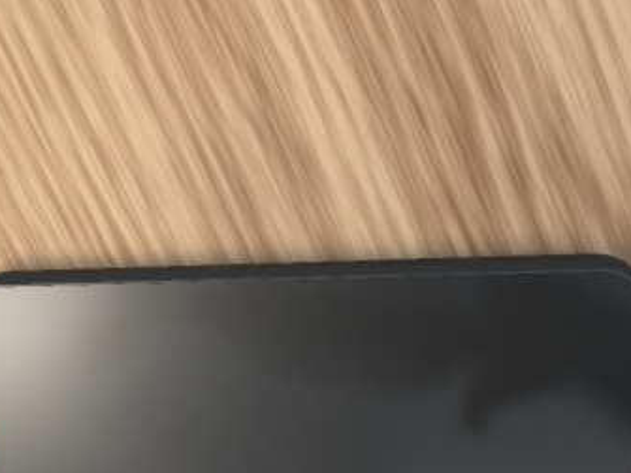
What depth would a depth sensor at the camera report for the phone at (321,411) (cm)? Around 17.8 cm
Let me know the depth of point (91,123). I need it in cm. Around 17.6 cm
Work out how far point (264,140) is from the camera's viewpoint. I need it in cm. Around 17.5 cm
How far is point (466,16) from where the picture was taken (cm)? Around 16.8 cm
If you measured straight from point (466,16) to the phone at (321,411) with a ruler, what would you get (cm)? Around 8.4 cm
